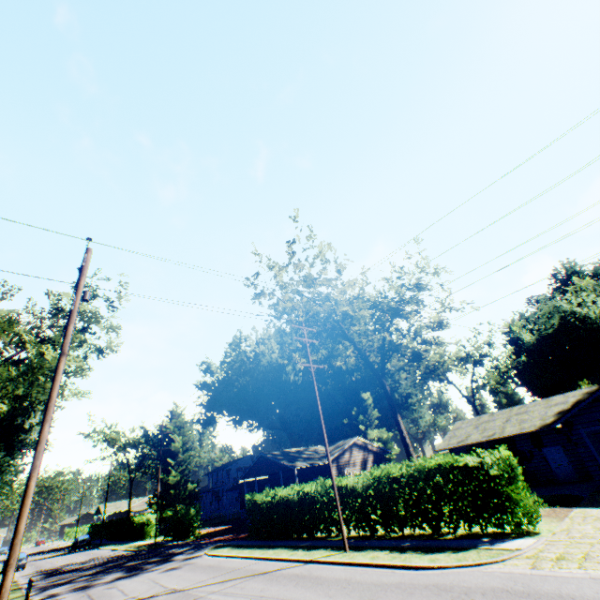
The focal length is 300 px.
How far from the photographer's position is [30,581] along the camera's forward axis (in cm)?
635

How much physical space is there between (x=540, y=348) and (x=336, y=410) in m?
36.6

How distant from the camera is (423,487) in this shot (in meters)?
14.0

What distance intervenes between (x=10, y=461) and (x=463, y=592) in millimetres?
60176

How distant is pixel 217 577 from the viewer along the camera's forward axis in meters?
14.2

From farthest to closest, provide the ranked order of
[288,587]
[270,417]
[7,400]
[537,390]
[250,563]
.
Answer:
[270,417] → [537,390] → [7,400] → [250,563] → [288,587]

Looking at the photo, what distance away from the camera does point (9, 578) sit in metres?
6.70

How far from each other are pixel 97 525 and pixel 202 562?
65763 mm

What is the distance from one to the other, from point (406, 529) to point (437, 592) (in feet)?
26.9

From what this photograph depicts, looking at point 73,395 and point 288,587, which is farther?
point 73,395

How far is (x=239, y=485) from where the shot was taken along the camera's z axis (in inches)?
1799

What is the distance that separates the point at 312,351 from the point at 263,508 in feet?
136

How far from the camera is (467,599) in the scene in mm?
7402

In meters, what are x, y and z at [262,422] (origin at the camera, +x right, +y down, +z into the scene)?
(-7.24, 23.92, 58.66)

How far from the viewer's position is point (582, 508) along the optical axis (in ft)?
44.4

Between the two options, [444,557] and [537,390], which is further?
[537,390]

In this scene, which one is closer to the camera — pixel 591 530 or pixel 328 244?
pixel 591 530

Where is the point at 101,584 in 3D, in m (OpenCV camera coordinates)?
(-11.62, 16.67, 17.58)

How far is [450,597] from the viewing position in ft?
25.2

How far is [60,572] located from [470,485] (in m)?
34.4

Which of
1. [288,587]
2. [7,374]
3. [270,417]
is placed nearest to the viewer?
[288,587]

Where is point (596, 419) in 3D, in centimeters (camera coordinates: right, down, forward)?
(1686, 679, 1705)

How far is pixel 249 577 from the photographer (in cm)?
1299
